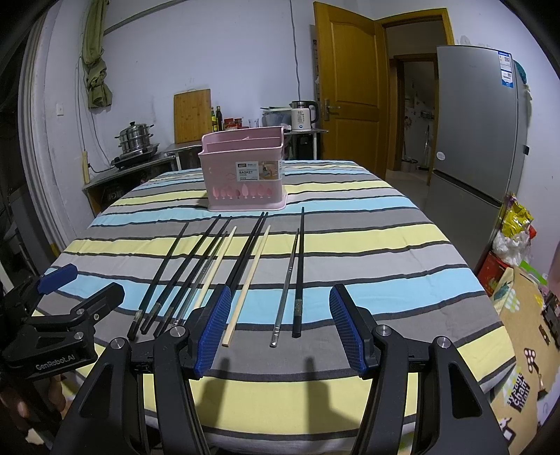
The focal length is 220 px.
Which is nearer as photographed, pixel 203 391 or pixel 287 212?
pixel 203 391

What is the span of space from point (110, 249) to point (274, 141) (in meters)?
0.351

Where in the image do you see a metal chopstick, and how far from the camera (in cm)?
(285,287), 22.0 cm

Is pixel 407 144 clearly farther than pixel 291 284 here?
Yes

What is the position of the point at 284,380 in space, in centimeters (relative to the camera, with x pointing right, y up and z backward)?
(0.5, -10.8, -13.4)

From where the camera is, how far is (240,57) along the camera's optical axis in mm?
1339

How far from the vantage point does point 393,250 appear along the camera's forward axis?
25.4 centimetres

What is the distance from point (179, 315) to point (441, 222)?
1310mm

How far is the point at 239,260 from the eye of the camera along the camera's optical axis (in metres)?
0.260

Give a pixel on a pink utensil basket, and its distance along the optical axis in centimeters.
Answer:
[245,172], 34.4 centimeters

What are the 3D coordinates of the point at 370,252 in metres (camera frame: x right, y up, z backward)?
(0.117, -0.022, -0.255)

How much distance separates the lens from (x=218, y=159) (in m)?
0.334

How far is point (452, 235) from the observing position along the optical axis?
91.2 cm

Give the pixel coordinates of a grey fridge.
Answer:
(476,119)

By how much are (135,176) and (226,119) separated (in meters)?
0.869

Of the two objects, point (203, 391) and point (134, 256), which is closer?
point (203, 391)

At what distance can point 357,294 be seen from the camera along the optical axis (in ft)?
0.660

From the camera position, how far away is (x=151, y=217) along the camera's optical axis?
38.1 centimetres

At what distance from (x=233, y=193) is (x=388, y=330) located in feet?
1.110

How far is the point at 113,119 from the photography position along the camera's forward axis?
3.929ft
